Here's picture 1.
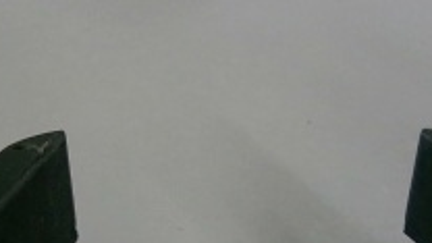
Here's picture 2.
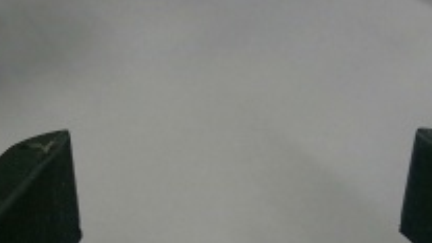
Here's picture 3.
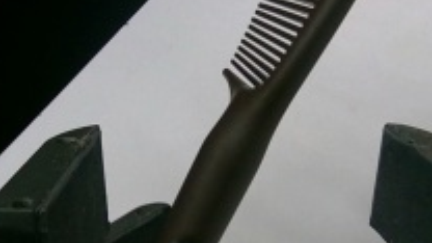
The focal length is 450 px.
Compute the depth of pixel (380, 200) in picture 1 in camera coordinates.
about 156 mm
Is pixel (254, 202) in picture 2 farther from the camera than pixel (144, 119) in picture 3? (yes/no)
no
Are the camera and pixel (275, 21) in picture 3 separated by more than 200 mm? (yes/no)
no
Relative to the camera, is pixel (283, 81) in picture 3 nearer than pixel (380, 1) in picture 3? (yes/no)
yes
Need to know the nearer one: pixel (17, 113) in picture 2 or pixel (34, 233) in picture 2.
pixel (34, 233) in picture 2
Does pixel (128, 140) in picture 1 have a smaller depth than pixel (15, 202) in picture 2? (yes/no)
no
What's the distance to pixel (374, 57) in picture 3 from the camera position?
about 315 mm
